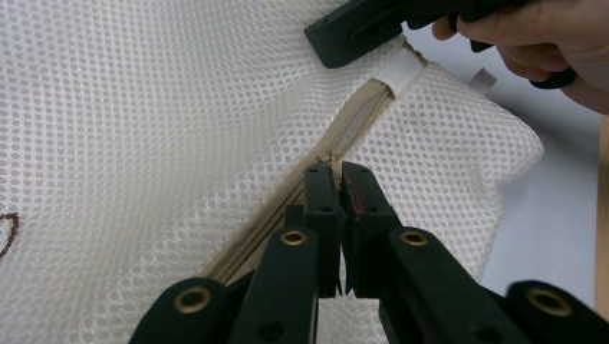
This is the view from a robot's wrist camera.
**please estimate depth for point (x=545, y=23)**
5.3 inches

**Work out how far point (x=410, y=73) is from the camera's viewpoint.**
5.9 inches

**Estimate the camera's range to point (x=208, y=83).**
6.5 inches

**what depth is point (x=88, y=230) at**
5.4 inches

